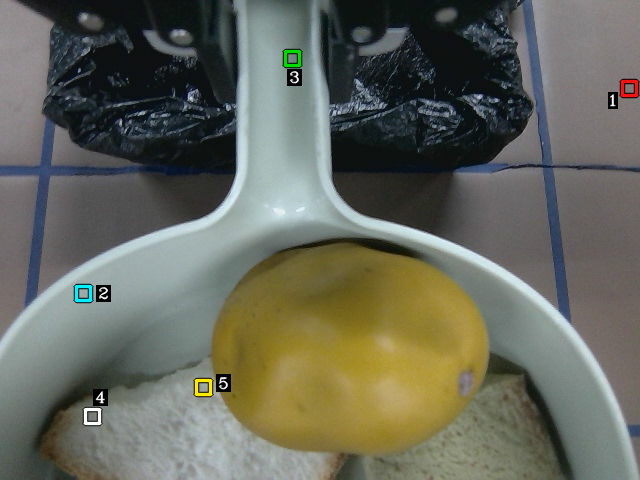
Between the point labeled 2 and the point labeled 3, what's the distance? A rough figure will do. about 10 cm
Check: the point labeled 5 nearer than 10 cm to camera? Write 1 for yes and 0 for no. 0
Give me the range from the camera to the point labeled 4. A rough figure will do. about 18 cm
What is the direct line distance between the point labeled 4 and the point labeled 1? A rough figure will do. about 54 cm
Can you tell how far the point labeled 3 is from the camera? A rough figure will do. about 14 cm
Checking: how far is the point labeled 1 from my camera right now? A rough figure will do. about 46 cm
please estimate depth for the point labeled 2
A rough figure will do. about 15 cm
